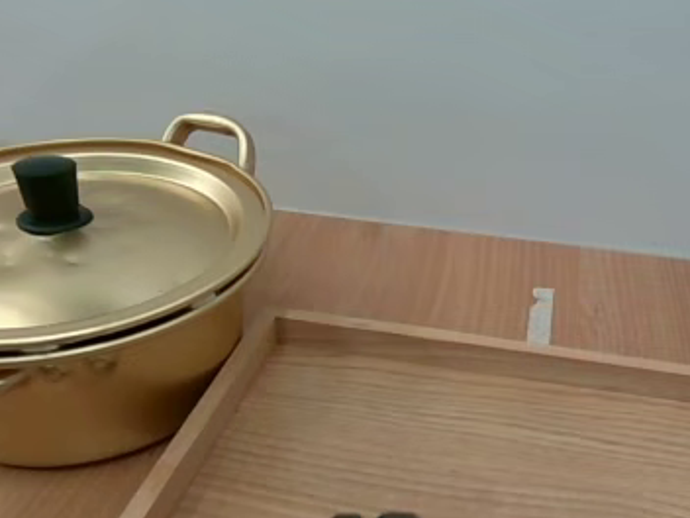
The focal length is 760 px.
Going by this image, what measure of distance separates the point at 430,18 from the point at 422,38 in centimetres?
1.2

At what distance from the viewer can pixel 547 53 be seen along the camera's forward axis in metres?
0.419

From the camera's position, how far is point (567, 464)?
28.8cm

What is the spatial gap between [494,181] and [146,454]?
0.853 feet

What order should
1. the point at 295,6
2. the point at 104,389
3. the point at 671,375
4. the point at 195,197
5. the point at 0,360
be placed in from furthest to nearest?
the point at 295,6 → the point at 195,197 → the point at 671,375 → the point at 104,389 → the point at 0,360

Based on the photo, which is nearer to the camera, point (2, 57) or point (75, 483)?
point (75, 483)

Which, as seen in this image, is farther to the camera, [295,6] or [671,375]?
[295,6]

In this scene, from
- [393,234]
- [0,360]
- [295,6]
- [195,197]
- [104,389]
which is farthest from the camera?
[393,234]

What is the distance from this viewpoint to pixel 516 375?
33.6cm

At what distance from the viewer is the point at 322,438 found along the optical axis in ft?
1.007

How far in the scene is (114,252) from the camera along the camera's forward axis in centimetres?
31.0

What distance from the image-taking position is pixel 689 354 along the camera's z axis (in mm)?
364

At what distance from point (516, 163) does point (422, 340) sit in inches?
6.33

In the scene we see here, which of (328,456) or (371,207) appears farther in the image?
(371,207)

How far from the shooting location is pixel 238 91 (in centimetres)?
48.3

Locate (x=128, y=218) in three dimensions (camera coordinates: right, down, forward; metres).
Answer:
(-0.088, -0.015, 0.333)

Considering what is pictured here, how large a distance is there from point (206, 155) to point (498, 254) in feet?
0.599

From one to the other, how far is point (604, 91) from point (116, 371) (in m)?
0.297

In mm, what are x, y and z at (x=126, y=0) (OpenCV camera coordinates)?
(-122, -146, 475)

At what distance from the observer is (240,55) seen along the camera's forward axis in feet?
1.548

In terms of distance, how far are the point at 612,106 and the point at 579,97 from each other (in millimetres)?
20

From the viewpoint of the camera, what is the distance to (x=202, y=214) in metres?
0.342

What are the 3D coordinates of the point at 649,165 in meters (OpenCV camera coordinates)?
(0.178, -0.055, 0.431)
